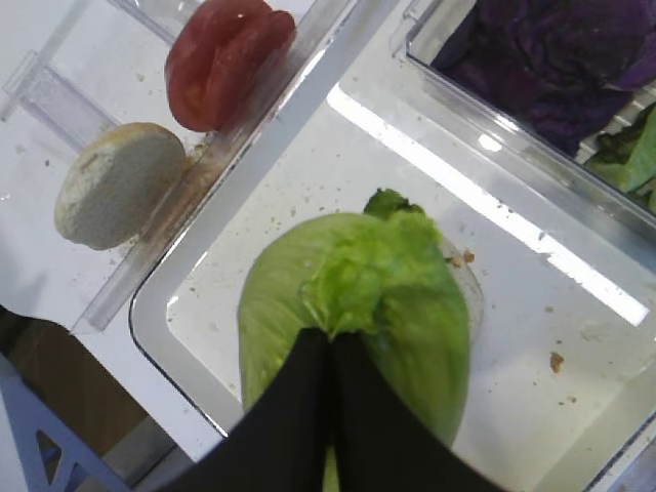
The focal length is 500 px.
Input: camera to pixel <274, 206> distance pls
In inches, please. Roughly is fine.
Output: It's about 13 in away.
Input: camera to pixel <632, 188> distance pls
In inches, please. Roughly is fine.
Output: It's about 10 in away.
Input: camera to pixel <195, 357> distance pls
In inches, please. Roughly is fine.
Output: It's about 13 in away.
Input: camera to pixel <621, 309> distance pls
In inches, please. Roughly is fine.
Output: It's about 11 in away.
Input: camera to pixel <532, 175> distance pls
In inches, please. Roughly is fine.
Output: It's about 11 in away.
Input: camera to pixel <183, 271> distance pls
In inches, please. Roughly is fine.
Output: It's about 13 in away.
